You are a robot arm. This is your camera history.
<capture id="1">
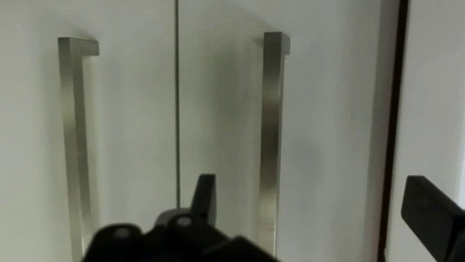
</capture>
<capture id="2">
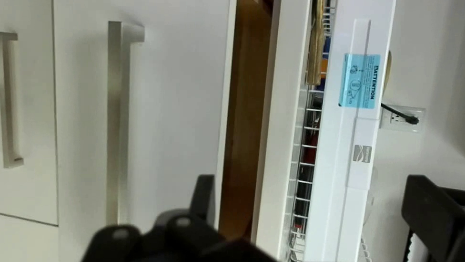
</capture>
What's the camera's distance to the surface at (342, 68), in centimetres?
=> ~63.6 centimetres
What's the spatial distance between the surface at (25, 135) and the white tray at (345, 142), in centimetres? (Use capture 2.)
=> ~60.2 centimetres
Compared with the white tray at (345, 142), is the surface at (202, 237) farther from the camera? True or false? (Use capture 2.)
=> false
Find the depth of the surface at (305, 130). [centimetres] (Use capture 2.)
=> ~68.1 centimetres
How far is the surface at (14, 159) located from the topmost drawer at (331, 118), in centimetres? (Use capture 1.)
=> ~31.5 centimetres
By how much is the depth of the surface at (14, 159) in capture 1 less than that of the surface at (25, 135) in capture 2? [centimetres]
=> 31.3 centimetres
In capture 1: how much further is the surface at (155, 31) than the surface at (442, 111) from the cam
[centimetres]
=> ~8.6 centimetres
